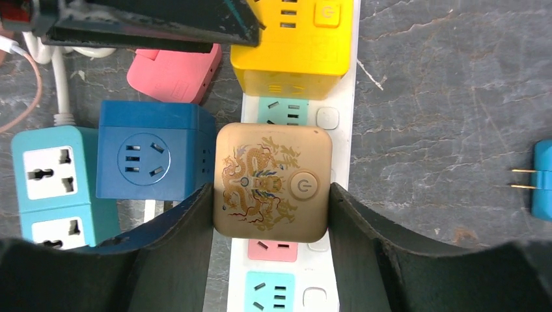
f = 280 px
width of the beige cube plug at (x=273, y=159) less than 10 cm? True or false?
True

In the wrist camera image, does the beige cube plug need to be moved right or left to be at the blue adapter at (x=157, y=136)?
left

quick one: does the blue adapter move right or left to get to the white power strip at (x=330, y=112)?
right

Depth from the camera, the white power strip as reference: is the beige cube plug farther or closer?
closer

